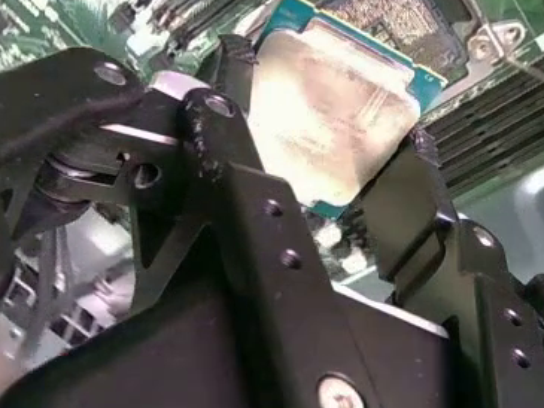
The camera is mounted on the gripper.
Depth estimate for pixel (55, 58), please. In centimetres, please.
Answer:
Approximately 9.8 cm.
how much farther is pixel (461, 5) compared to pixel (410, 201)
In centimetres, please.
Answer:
Close to 7.4 cm.
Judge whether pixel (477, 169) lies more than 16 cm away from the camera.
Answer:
Yes
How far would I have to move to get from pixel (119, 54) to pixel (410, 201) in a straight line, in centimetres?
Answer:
Around 14.5 cm, point to point.
